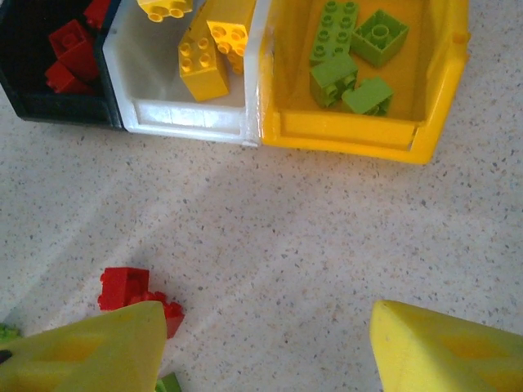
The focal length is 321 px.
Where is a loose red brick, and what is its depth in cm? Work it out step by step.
Position in the image: (127, 289)
Edge pixels: (103, 288), (148, 288)
Size in pixels = 148 − 103 = 45 px
Real size ≈ 3.3 cm
Depth = focal length × real size / size in pixels = 321 × 3.3 / 45 = 23.5 cm
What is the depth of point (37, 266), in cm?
28.8
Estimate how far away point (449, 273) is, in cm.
22.0
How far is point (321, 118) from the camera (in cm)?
22.2
